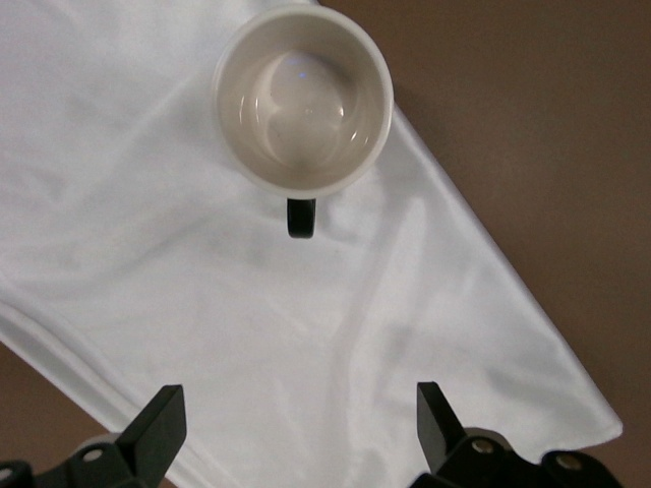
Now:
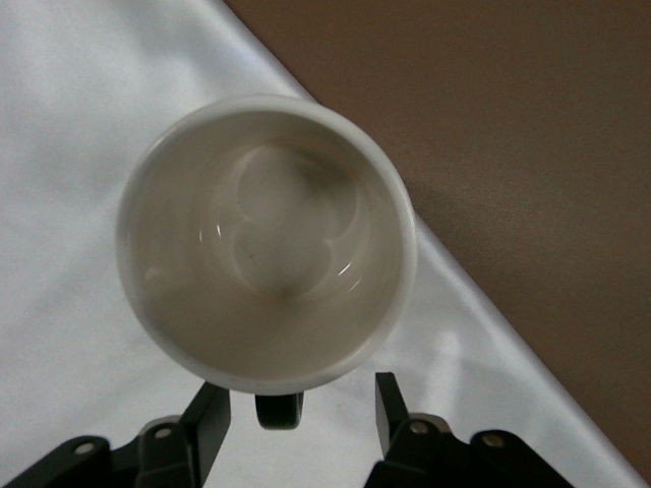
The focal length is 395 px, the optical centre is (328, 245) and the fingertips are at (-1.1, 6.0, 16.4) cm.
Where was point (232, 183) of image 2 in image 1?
[267, 79]
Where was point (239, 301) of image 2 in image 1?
[270, 165]
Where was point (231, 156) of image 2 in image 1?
[269, 57]
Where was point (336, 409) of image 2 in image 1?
[334, 254]
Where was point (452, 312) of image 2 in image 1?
[419, 182]
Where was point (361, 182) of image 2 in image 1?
[361, 82]
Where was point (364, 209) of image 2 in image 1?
[362, 104]
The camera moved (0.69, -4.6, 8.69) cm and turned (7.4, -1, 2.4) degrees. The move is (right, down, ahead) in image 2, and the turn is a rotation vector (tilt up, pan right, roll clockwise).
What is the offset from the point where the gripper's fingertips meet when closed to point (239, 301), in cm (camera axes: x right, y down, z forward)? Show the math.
Match in image 1: (270, 165)
Lens distortion: small
Corrected for the turn = (270, 165) rotated by (-7.4, 1, -2.4) degrees = (276, 219)
Parallax in y = 219 − 301 = -82 px
Pixels from centre = 219 − 245 = -26 px
Depth = (focal length × move down − pixels from centre × move ahead) / parallax = (395 × (-4.6) − (-26) × 8.69) / (-82) = (-1817 − (-225.94)) / (-82) = -1591.06 / (-82) = 19.4 cm
Right of the camera = (x − centre x) × depth / focal length = (239 − 328) × 19.4 / 395 = -4.4 cm
Down from the camera = (y − centre y) × depth / focal length = (301 − 245) × 19.4 / 395 = 2.8 cm
Offset = (right, down, depth) − fingertips = (-4.4, 2.8, 19.4) − (-1.1, 6.0, 16.4) = (-3.3, -3.2, 3.0) cm
Between the fingers? no
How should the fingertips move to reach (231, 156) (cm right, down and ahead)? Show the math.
Match in image 1: (269, 57)
Lens distortion: small
Corrected for the turn = (269, 57) rotated by (-7.4, 1, -2.4) degrees = (272, 119)
Parallax in x = 272 − 231 = 41 px
Pixels from centre = 272 − 328 = -56 px
Depth = (focal length × move right − pixels from centre × move ahead) / parallax = (395 × 0.69 − (-56) × 8.69) / 41 = (272.55 − (-486.64)) / 41 = 759.19 / 41 = 18.5 cm
Right of the camera = (x − centre x) × depth / focal length = (231 − 328) × 18.5 / 395 = -4.5 cm
Down from the camera = (y − centre y) × depth / focal length = (156 − 245) × 18.5 / 395 = -4.2 cm
Offset = (right, down, depth) − fingertips = (-4.5, -4.2, 18.5) − (-1.1, 6.0, 16.4) = (-3.4, -10.2, 2.1) cm
Between the fingers? no
